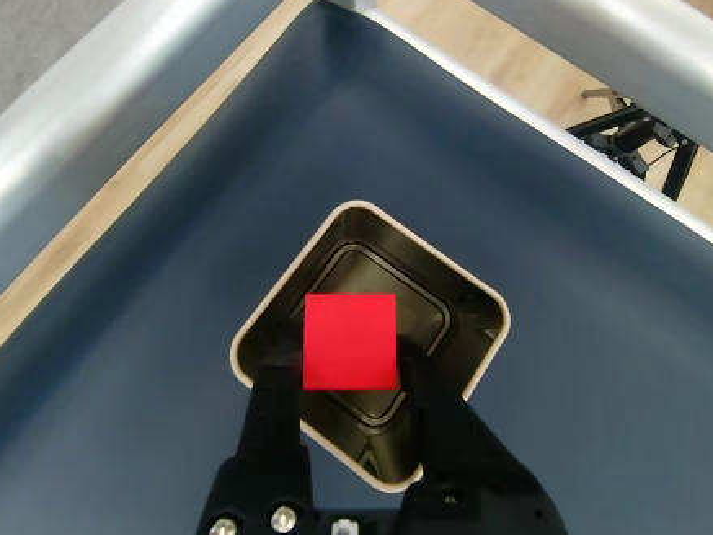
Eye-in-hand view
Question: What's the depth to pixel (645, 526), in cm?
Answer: Approximately 18.9 centimeters

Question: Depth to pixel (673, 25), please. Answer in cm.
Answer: Approximately 13.8 centimeters

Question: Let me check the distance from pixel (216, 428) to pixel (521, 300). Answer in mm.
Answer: Approximately 155 millimeters

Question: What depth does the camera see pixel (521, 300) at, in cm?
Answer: Approximately 19.9 centimeters

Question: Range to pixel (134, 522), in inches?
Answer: Approximately 7.1 inches

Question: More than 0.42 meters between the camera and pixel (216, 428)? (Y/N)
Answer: N

